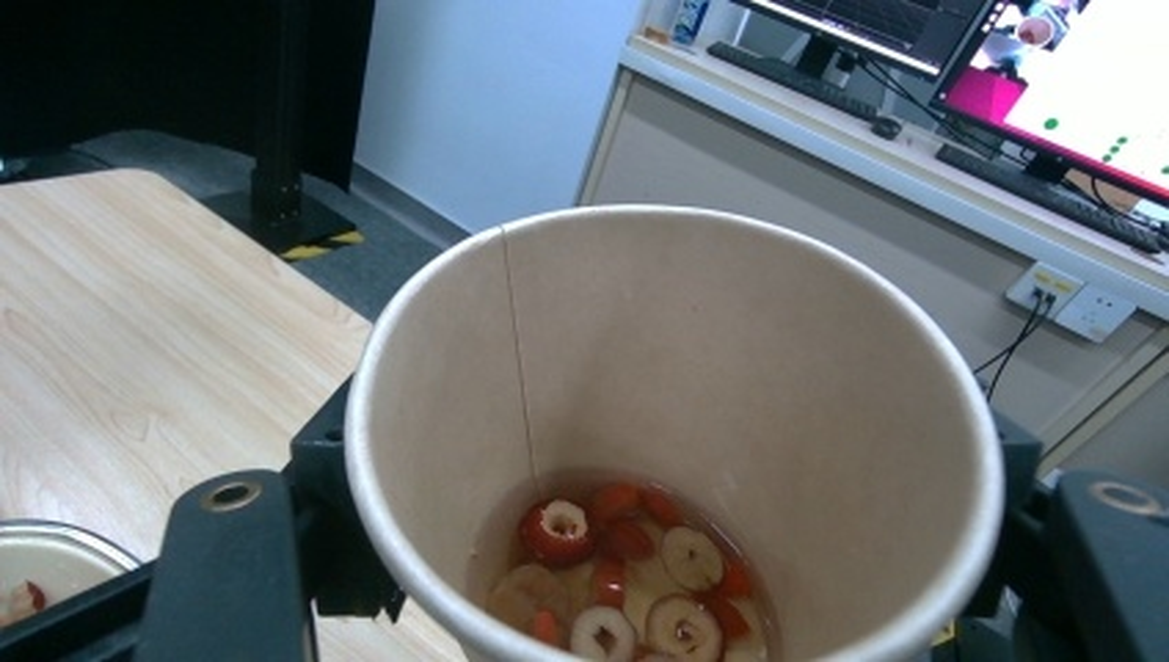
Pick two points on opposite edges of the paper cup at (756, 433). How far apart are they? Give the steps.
Real span ≈ 7.2 cm
Opposite edges: (346, 433), (993, 433)
Span in pixels = 993 - 346 = 647 px
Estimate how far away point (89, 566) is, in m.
0.185
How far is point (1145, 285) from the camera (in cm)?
103.2
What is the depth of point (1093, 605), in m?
0.053
